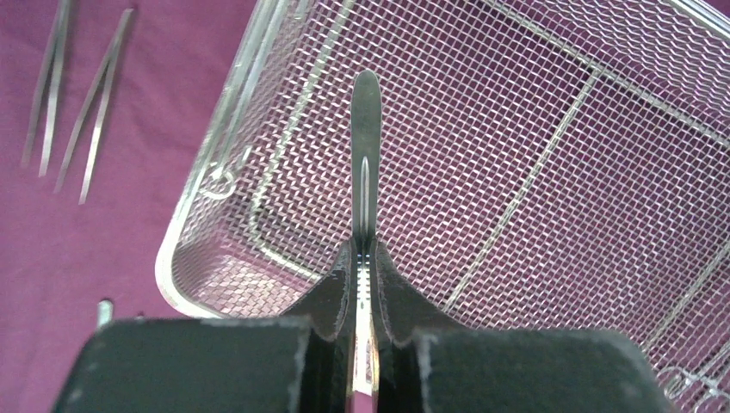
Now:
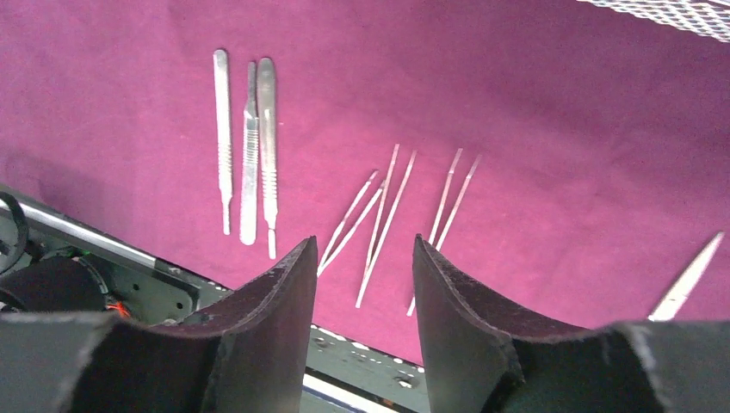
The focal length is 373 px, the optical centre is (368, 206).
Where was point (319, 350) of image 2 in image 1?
out of view
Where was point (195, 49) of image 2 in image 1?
[82, 294]
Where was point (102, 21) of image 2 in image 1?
out of view
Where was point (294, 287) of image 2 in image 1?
on the gripper
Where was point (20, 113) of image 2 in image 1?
out of view
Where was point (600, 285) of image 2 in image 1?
out of view
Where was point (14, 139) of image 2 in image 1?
out of view
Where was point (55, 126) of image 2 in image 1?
out of view
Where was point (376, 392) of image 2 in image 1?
out of view
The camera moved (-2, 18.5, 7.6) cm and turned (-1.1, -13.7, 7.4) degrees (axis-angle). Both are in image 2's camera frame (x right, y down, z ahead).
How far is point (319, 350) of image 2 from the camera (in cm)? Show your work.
Same point in image 1: out of view, so can't triangulate
Depth by eye ≈ 28.8 cm
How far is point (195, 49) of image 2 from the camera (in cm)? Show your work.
Same point in image 1: (82, 294)
Lens distortion: small
With the camera's turn undone = (82, 294) rotated by (1.1, 13.7, -7.4) degrees = (215, 302)
Disparity in y = 302 − 49 = 253 px
Pixels from centre = 302 − 206 = 96 px
Depth = (focal length × move down − pixels from centre × move ahead) ÷ disparity = (373 × 18.5 − 96 × 7.6) ÷ 253 = (6900.5 − 729.6) ÷ 253 = 6170.9 ÷ 253 = 24.4 cm
